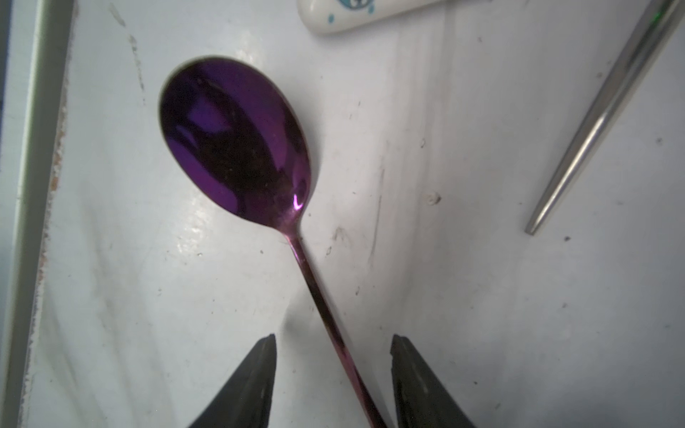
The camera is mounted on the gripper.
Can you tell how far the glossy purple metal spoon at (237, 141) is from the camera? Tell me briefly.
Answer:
Roughly 7.4 centimeters.
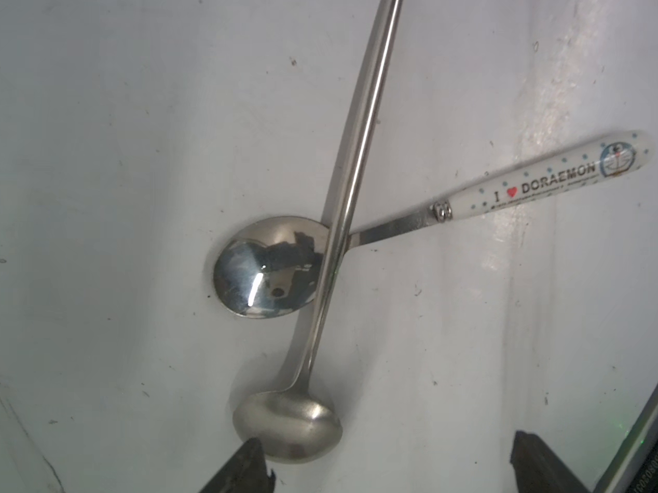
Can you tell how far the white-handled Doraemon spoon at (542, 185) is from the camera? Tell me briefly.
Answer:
Roughly 13.2 centimeters.
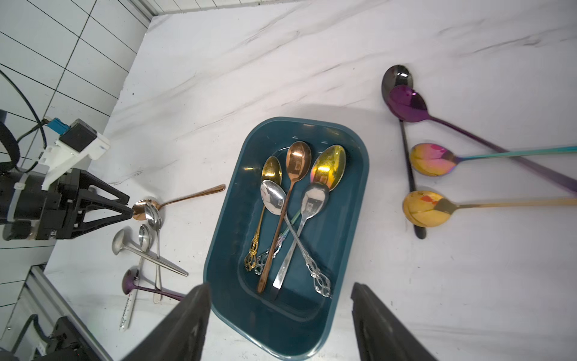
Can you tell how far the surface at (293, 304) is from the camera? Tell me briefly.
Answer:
Roughly 27.0 centimeters.
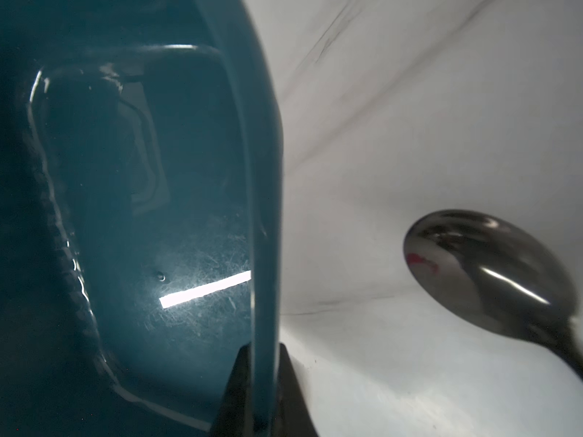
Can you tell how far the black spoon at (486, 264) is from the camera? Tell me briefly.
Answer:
Roughly 10.0 centimeters.
